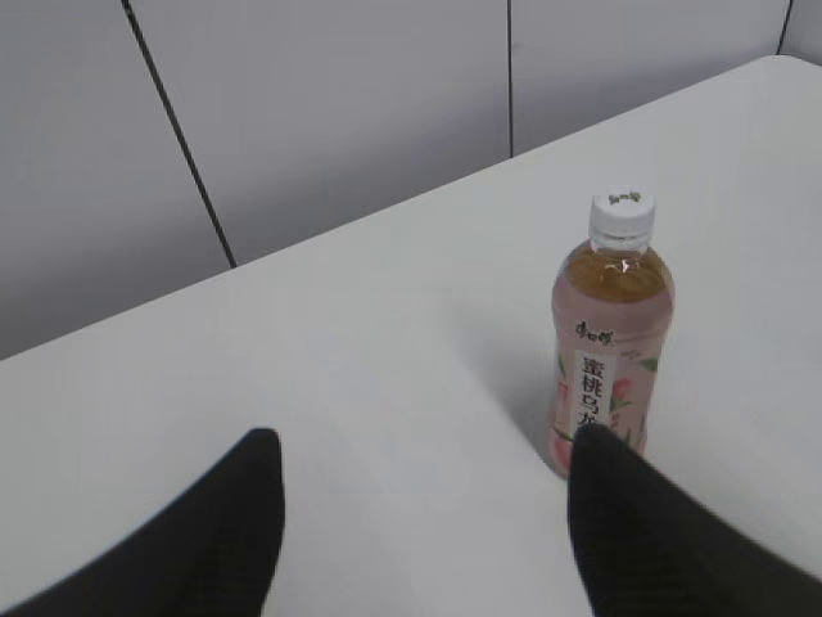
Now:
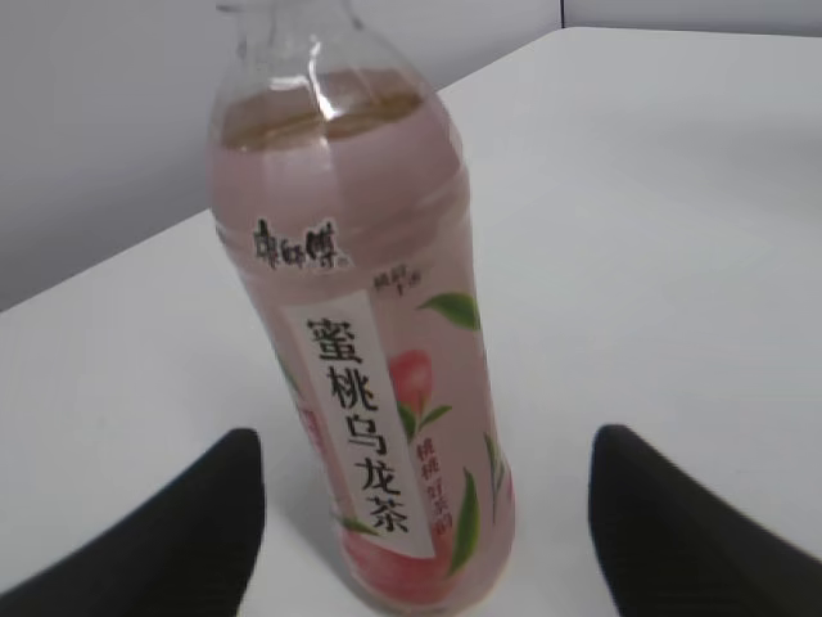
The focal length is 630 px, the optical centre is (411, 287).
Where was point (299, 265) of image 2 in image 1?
[593, 341]
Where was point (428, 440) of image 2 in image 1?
[618, 413]
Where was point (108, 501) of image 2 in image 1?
[412, 379]
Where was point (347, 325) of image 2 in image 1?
[602, 364]
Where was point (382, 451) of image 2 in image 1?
[595, 412]
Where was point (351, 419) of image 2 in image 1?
[586, 396]
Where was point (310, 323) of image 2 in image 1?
[585, 358]
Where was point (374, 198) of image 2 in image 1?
[632, 325]
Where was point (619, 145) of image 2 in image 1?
[786, 209]
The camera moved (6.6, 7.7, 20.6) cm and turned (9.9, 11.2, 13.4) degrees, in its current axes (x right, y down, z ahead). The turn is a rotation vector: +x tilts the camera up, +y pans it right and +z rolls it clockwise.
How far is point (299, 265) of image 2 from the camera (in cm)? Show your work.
Match in image 1: (593, 341)
Lens distortion: small
Corrected for the turn = (593, 341) rotated by (-9.9, -11.2, -13.4) degrees = (489, 419)
Shift in x = 489 − 299 = 190 px
Pixels from centre = 489 − 411 = 78 px
Depth = (focal length × move right − pixels from centre × move ahead) ÷ shift = (630 × 6.6 − 78 × 20.6) ÷ 190 = (4158 − 1606.8) ÷ 190 = 2551.2 ÷ 190 = 13.4 cm
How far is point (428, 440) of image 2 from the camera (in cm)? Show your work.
Match in image 1: (618, 413)
Lens distortion: small
Corrected for the turn = (618, 413) rotated by (-9.9, -11.2, -13.4) degrees = (531, 483)
Shift in x = 531 − 428 = 103 px
Pixels from centre = 531 − 411 = 120 px
Depth = (focal length × move right − pixels from centre × move ahead) ÷ shift = (630 × 6.6 − 120 × 20.6) ÷ 103 = (4158 − 2472) ÷ 103 = 1686 ÷ 103 = 16.4 cm
